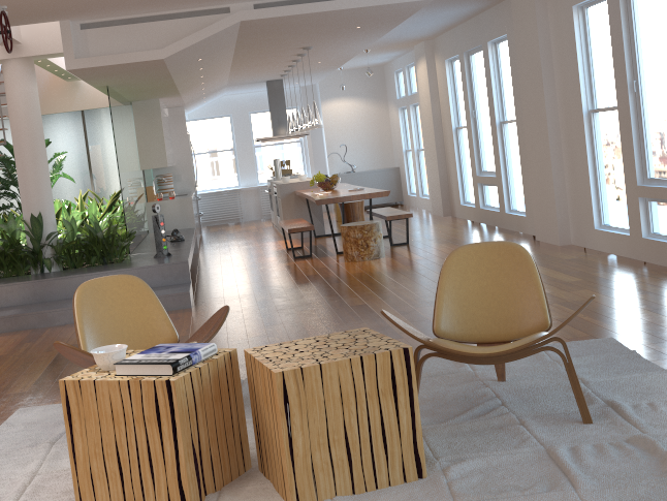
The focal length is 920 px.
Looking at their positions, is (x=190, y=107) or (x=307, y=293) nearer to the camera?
(x=307, y=293)

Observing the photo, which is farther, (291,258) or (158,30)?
(291,258)

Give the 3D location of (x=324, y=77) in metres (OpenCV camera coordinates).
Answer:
(-0.16, -3.13, 16.50)

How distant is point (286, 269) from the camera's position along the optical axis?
10.2 m

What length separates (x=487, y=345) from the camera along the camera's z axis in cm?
449

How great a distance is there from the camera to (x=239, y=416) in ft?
12.6

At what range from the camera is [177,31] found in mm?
8242

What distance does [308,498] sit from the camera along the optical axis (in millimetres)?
3428

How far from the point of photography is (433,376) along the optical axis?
5001 mm

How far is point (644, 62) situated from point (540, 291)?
157 inches

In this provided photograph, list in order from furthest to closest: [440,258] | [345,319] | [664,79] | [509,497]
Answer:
[440,258] > [664,79] > [345,319] > [509,497]

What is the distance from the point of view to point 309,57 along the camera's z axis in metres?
12.3

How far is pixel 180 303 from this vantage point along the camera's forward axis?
8.27 meters

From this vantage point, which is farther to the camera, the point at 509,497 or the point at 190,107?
the point at 190,107

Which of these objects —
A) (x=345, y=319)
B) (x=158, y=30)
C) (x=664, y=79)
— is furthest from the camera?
(x=158, y=30)

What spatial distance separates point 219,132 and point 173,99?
4.70 metres

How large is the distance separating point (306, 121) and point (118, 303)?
282 inches

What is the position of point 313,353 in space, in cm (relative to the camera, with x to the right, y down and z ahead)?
(-8, 40, 359)

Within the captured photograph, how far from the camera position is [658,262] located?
25.5 feet

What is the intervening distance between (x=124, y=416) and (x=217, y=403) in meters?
0.38

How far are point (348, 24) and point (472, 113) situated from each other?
141 inches

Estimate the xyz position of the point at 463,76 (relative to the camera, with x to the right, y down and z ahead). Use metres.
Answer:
(1.77, -2.38, 12.59)

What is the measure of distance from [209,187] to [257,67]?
18.7ft
